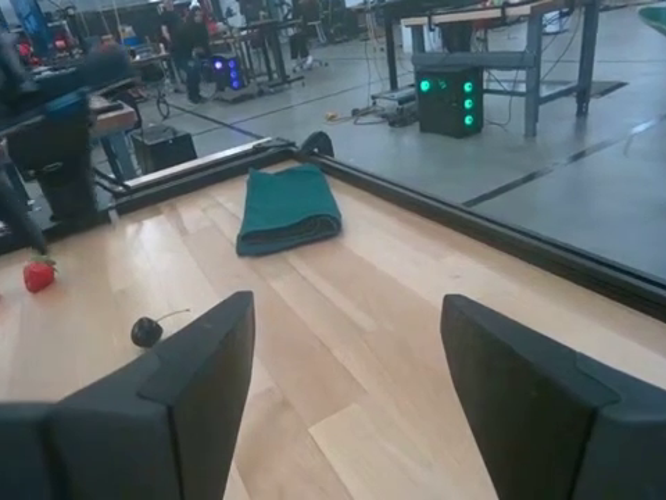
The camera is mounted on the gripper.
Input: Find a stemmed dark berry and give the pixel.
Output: (x=149, y=331)
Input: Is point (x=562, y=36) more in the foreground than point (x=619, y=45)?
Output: Yes.
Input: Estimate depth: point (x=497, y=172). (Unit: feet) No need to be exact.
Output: 9
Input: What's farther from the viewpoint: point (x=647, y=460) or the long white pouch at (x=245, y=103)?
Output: No long white pouch in this image.
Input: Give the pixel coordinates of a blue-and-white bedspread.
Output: Not in view.
